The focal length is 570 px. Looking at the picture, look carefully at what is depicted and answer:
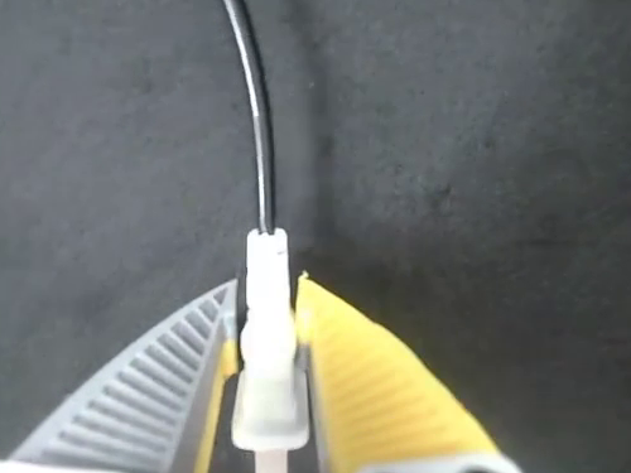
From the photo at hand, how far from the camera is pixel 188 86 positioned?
117 mm

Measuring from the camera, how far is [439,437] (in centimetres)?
8.9

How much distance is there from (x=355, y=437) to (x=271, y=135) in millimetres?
59

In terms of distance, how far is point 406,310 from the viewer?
131 millimetres

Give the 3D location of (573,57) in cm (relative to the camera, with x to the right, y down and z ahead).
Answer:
(5.0, -3.5, 11.3)

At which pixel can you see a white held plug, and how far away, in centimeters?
[266,356], 11.8 centimeters

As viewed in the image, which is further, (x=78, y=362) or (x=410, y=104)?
(x=78, y=362)

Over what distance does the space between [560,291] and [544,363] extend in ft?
0.057

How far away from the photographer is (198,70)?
0.380ft

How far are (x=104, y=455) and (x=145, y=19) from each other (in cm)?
8.2

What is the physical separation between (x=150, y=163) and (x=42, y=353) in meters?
0.057

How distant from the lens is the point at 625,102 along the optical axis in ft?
0.380

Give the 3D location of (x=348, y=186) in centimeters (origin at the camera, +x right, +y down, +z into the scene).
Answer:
(0.7, -1.1, 12.2)

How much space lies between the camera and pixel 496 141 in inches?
4.66

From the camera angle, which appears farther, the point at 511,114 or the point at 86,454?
the point at 511,114

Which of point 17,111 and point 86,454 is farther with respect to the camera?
point 17,111

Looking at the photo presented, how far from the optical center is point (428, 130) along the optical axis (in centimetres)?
11.8

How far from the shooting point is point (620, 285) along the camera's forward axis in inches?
5.03
